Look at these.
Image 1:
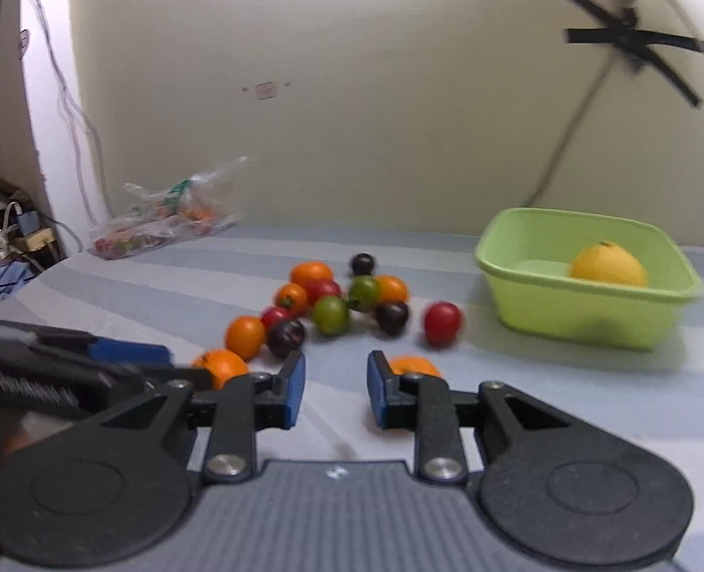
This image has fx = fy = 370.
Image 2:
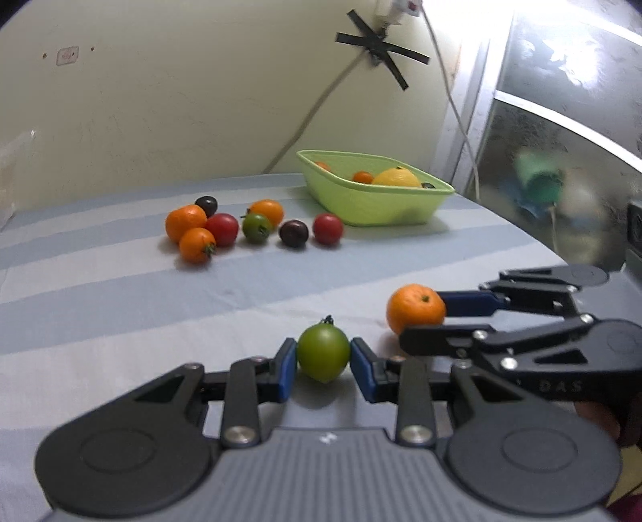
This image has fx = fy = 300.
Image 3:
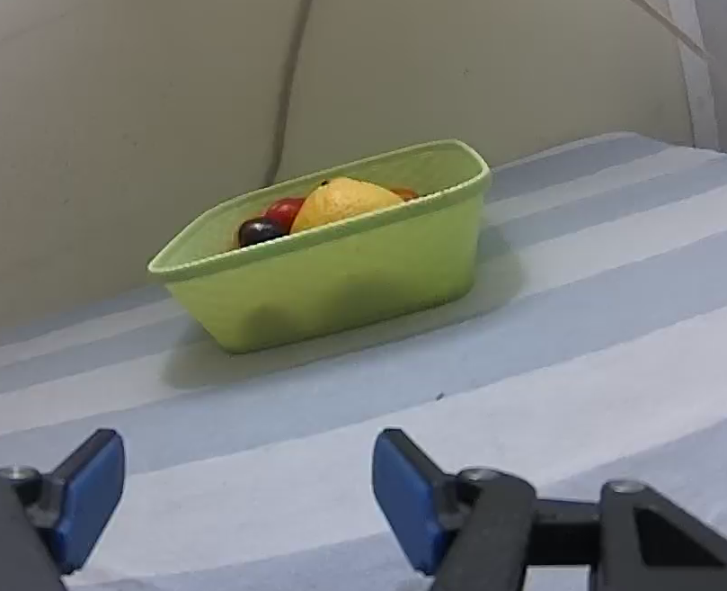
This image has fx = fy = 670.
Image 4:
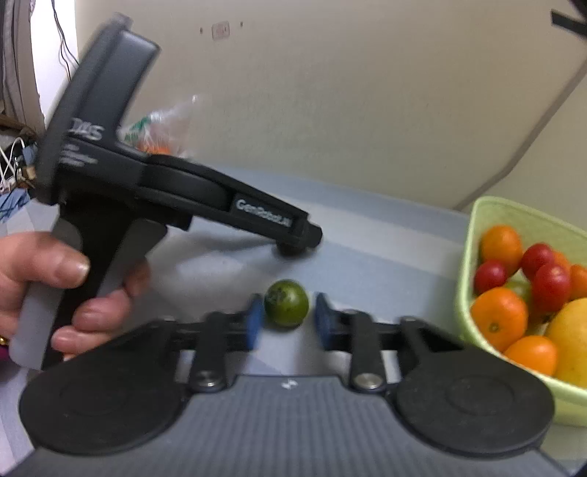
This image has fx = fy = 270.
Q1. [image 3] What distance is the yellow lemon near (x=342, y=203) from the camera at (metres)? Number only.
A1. 0.299

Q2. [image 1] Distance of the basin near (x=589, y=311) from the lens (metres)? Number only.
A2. 0.191

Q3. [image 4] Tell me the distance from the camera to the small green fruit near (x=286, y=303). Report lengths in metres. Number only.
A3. 0.141

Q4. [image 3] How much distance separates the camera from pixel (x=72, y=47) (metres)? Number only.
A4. 0.459

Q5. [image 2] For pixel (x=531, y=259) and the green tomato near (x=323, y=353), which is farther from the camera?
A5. pixel (x=531, y=259)

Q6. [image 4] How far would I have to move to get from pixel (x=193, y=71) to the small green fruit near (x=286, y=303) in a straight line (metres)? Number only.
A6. 0.385

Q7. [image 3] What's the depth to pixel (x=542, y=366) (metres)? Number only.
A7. 0.229

